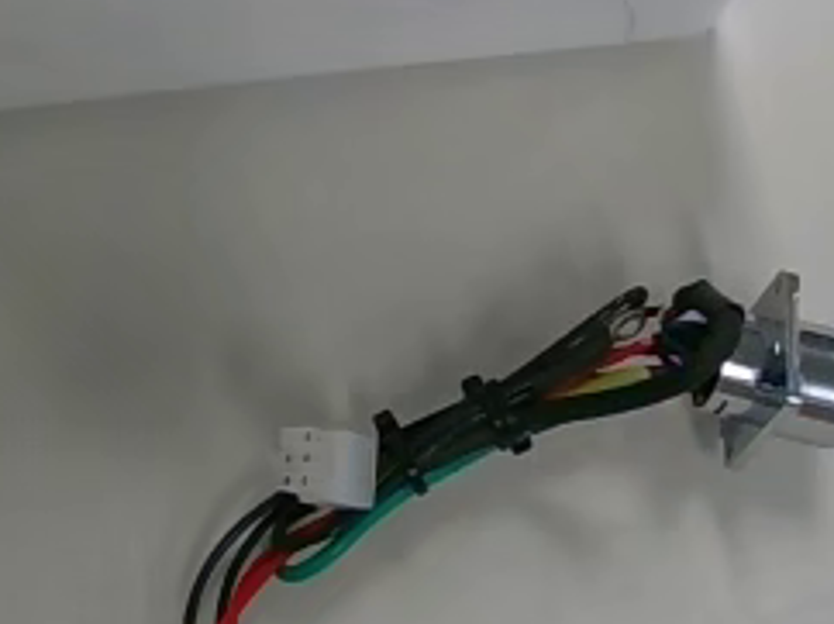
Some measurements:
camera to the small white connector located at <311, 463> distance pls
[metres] 0.264 m
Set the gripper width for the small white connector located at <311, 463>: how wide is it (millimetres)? 14 mm
